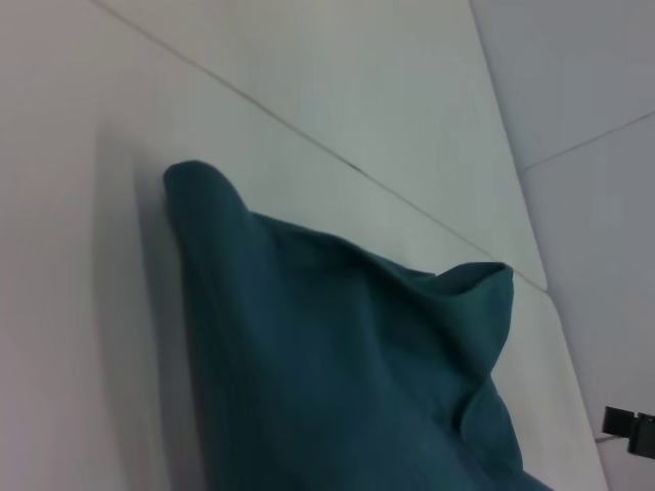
The surface at (620, 142) appears at a camera distance of 822 mm.
The surface at (166, 133) appears at a camera distance of 307 mm.
The surface at (349, 332) appears at a camera distance of 347 mm.
The surface at (169, 138) appears at a camera distance of 307 mm.
The surface at (127, 321) appears at a camera distance of 248 mm.
The surface at (137, 316) appears at a camera distance of 252 mm.
Measured point to point, the surface at (127, 321) and the surface at (182, 441) are 53 mm apart.
The distance between the lens and the surface at (182, 441) is 250 mm.
